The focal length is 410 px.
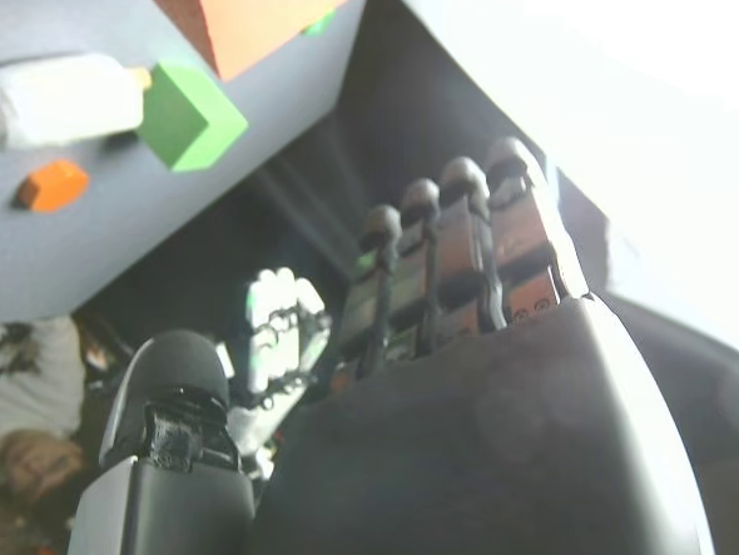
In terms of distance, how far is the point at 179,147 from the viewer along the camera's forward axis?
375 millimetres

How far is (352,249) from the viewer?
0.941 metres

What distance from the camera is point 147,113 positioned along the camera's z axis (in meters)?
0.373

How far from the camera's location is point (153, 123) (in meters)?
0.374

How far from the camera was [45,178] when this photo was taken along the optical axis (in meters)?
0.358

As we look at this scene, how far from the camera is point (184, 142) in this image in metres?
0.372
